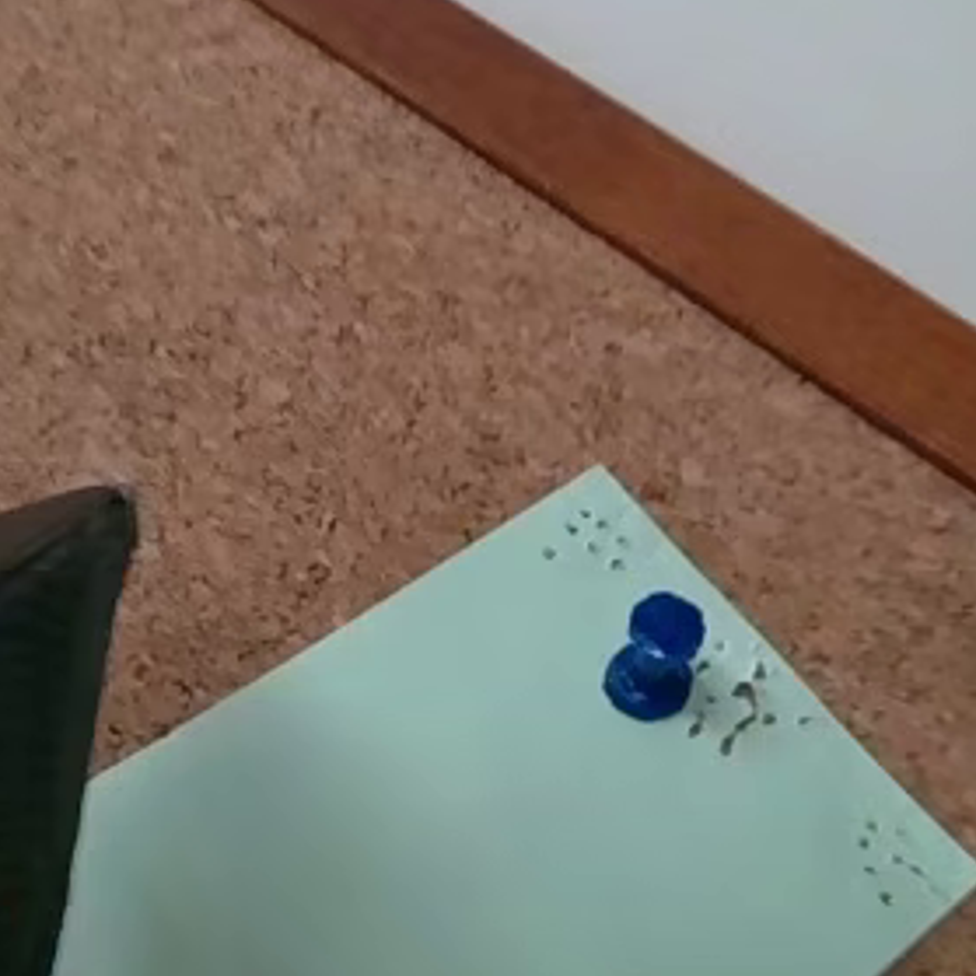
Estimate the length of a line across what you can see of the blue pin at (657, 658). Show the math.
True size: about 1.1 cm
Endpoints: (635, 714), (683, 598)
Size in pixels = sqrt((683 - 635)^2 + (714 - 598)^2) = 126 px
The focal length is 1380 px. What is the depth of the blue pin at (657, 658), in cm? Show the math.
Distance from the camera = focal length * true size / size in pixels = 1380 * 1.1 / 126 = 12.0 cm
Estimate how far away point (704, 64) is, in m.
0.179
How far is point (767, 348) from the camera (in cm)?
14.7
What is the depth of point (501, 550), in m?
0.130
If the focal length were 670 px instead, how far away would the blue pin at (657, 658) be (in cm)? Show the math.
Distance from the camera = focal length * true size / size in pixels = 670 * 1.1 / 126 = 5.8 cm
